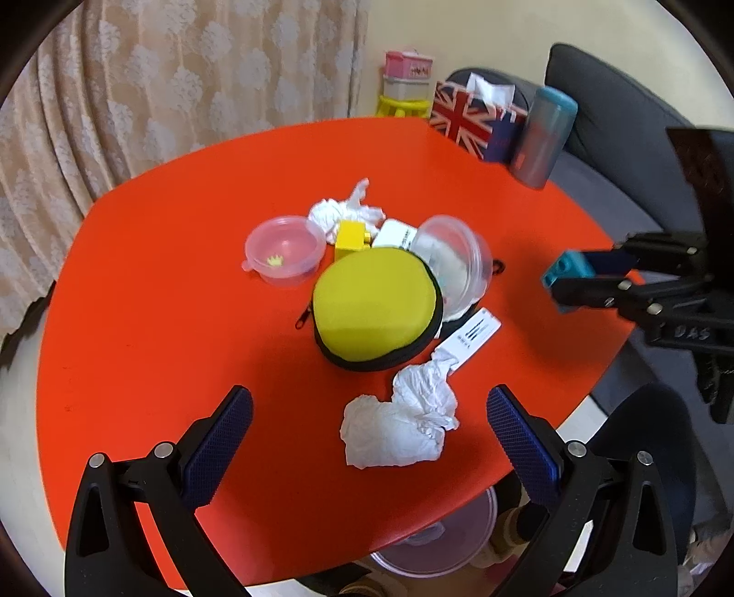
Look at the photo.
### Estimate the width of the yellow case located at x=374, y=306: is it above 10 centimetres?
No

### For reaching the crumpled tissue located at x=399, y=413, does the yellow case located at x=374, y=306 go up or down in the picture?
Down

